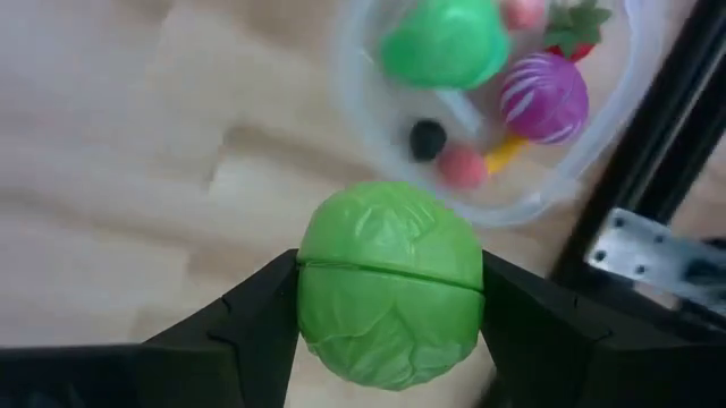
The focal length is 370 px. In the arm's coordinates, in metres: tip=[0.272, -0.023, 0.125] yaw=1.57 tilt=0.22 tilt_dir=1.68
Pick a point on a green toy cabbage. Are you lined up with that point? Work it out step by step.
Green toy cabbage: at (389, 282)
Spot straight below the gripper: (398, 267)
Offset right in the image ≈ -0.010 m
Offset up in the image ≈ 0.010 m (measured in the arm's xy plane; from this camera angle, the point appears below the landing spot)
Image right, in the arm's axes = (cos(yaw), sin(yaw)) = (cos(1.57), sin(1.57)) = (0.001, 1.000)
Image up, in the arm's axes = (-sin(yaw), cos(yaw)) = (-1.000, 0.001)
Move = offset right × image right + offset up × image up = -0.010 × (0.001, 1.000) + 0.010 × (-1.000, 0.001) = (-0.010, -0.010) m
New position = tip + move = (0.272, -0.023) + (-0.010, -0.010) = (0.262, -0.033) m
Length of the move = √((-0.010)² + (-0.010)²) = 0.014 m
Lined up (within 0.02 m)? 0.014 < 0.02, so yes
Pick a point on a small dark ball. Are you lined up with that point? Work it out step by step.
Small dark ball: at (428, 138)
Spot straight below the gripper: (398, 267)
Offset right in the image ≈ 0.062 m
Offset up in the image ≈ 0.016 m
Image right, in the arm's axes = (cos(yaw), sin(yaw)) = (cos(1.57), sin(1.57)) = (0.001, 1.000)
Image up, in the arm's axes = (-sin(yaw), cos(yaw)) = (-1.000, 0.001)
Move = offset right × image right + offset up × image up = 0.062 × (0.001, 1.000) + 0.016 × (-1.000, 0.001) = (-0.016, 0.062) m
New position = tip + move = (0.272, -0.023) + (-0.016, 0.062) = (0.256, 0.039) m
Length of the move = √((-0.016)² + 0.062²) = 0.064 m
Lined up (within 0.02 m)? 0.064 ≥ 0.02, so no
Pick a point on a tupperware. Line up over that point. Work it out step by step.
Tupperware: at (516, 204)
Spot straight below the gripper: (398, 267)
Offset right in the image ≈ 0.145 m
Offset up in the image ≈ -0.040 m (measured in the arm's xy plane; from this camera angle, the point appears above the landing spot)
Image right, in the arm's axes = (cos(yaw), sin(yaw)) = (cos(1.57), sin(1.57)) = (0.001, 1.000)
Image up, in the arm's axes = (-sin(yaw), cos(yaw)) = (-1.000, 0.001)
Move = offset right × image right + offset up × image up = 0.145 × (0.001, 1.000) + (-0.040) × (-1.000, 0.001) = (0.040, 0.145) m
New position = tip + move = (0.272, -0.023) + (0.040, 0.145) = (0.312, 0.122) m
Length of the move = √(0.040² + 0.145²) = 0.150 m
Lined up before moving (within 0.02 m)? 0.150 ≥ 0.02, so no
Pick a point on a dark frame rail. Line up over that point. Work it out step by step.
Dark frame rail: at (647, 147)
Spot straight below the gripper: (398, 267)
Offset right in the image ≈ 0.244 m
Offset up in the image ≈ 0.004 m
Image right, in the arm's axes = (cos(yaw), sin(yaw)) = (cos(1.57), sin(1.57)) = (0.001, 1.000)
Image up, in the arm's axes = (-sin(yaw), cos(yaw)) = (-1.000, 0.001)
Move = offset right × image right + offset up × image up = 0.244 × (0.001, 1.000) + 0.004 × (-1.000, 0.001) = (-0.004, 0.244) m
New position = tip + move = (0.272, -0.023) + (-0.004, 0.244) = (0.268, 0.221) m
Length of the move = √((-0.004)² + 0.244²) = 0.244 m
Lined up before moving (within 0.02 m)? 0.244 ≥ 0.02, so no
